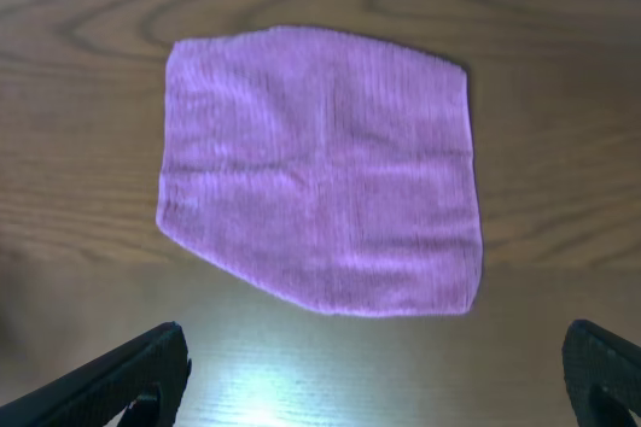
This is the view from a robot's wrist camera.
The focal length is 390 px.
distance camera to the purple cloth	37.2 cm.
object width the purple cloth	30.7 cm.
